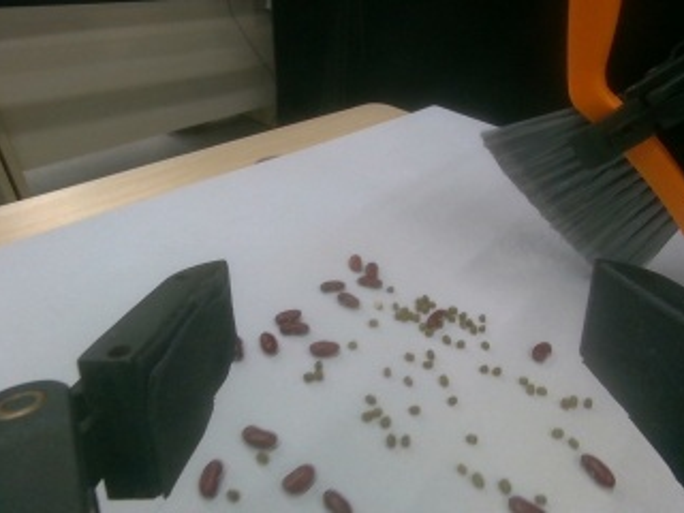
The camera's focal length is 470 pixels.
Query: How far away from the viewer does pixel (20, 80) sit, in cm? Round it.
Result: 121cm
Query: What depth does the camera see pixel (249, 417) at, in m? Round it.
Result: 0.23m
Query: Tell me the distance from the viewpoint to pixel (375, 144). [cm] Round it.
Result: 50cm
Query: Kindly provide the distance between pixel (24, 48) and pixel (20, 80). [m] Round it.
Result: 0.08m
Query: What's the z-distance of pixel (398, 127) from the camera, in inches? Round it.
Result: 21in
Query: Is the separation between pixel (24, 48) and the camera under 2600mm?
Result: Yes
